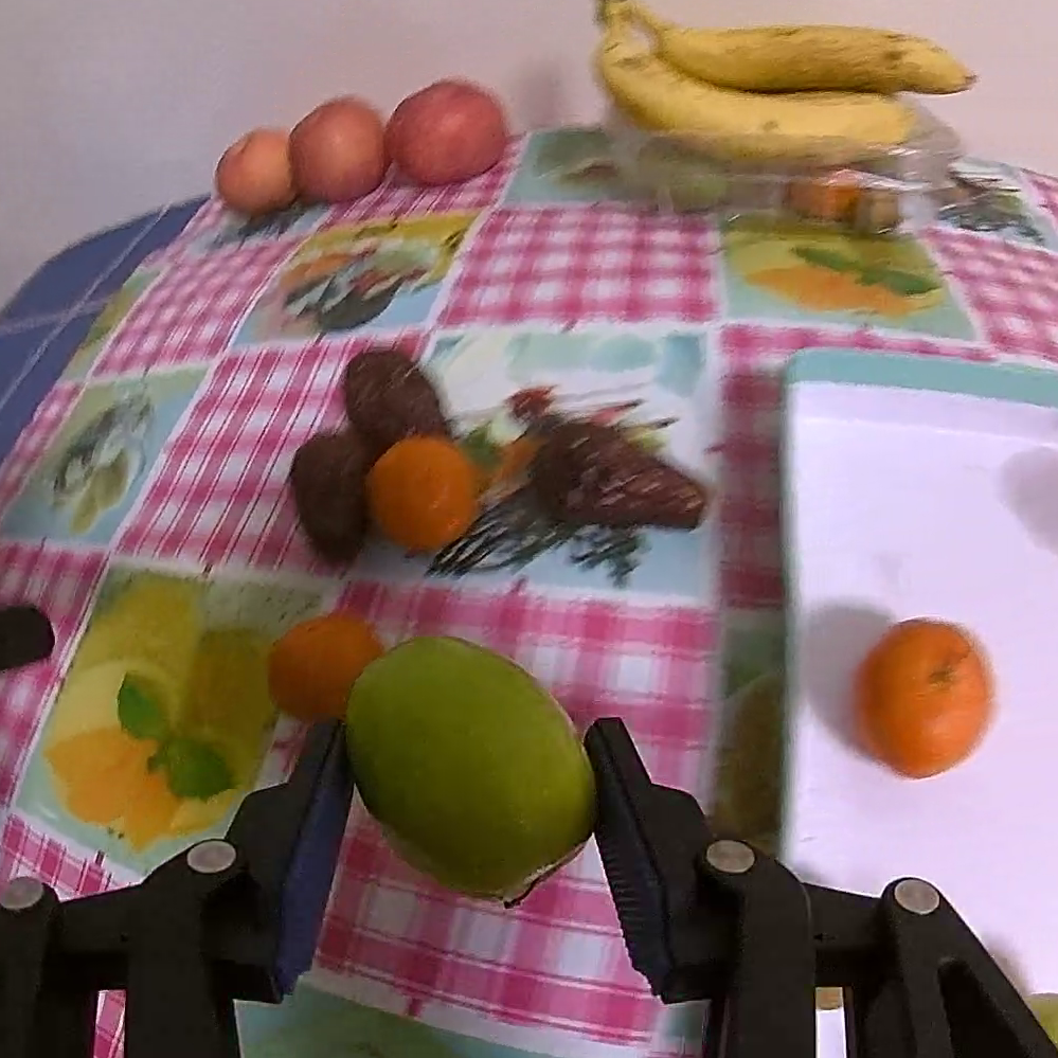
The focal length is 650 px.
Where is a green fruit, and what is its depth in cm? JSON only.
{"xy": [471, 778], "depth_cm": 9.4}
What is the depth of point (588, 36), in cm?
32.9
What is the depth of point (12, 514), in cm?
31.1
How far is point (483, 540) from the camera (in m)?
0.216
